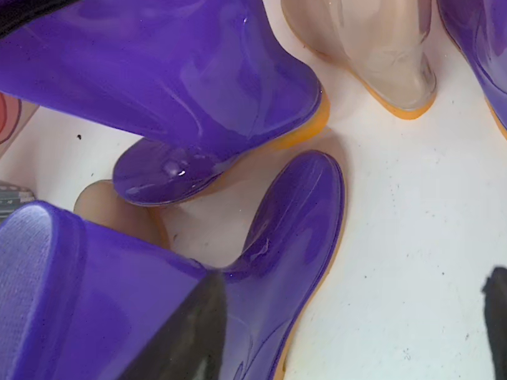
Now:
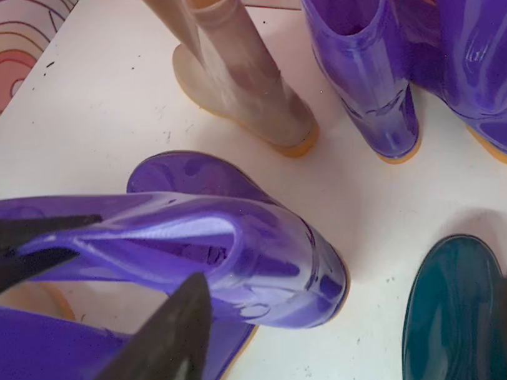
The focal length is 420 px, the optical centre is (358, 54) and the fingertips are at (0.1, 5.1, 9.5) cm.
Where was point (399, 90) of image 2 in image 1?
out of view
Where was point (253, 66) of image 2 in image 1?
[410, 13]
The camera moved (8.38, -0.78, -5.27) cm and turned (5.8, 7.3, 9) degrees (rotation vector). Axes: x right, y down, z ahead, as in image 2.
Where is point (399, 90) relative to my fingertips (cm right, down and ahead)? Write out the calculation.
Match in image 1: out of view, so can't triangulate
Depth by eye ~ 34.0 cm
Right of the camera ~ 3.3 cm
Down from the camera ~ 2.7 cm
From the fingertips = (right, down, depth) - fingertips = (3.3, 2.7, 34.0) - (0.1, 5.1, 9.5) = (3.2, -2.4, 24.5) cm
Between the fingers? no
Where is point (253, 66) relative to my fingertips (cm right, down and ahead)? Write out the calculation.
Match in image 1: (410, 13)
Lens distortion: small
Corrected for the turn = (410, 13) rotated by (-5.8, -7.3, -9) degrees = (353, 52)
Shift in x = 353 - 253 = 100 px
Pixels from centre = 353 - 358 = -5 px
Depth = (focal length * move right - pixels from centre * move ahead) / shift = (420 * 8.38 - (-5) * (-5.27)) / 100 = (3519.6 - 26.35) / 100 = 3493.25 / 100 = 34.9 cm
Right of the camera = (x - centre x) * depth / focal length = (253 - 358) * 34.9 / 420 = -8.7 cm
Down from the camera = (y - centre y) * depth / focal length = (66 - 54) * 34.9 / 420 = 1.0 cm
From the fingertips = (right, down, depth) - fingertips = (-8.7, 1.0, 34.9) - (0.1, 5.1, 9.5) = (-8.8, -4.1, 25.4) cm
Between the fingers? no
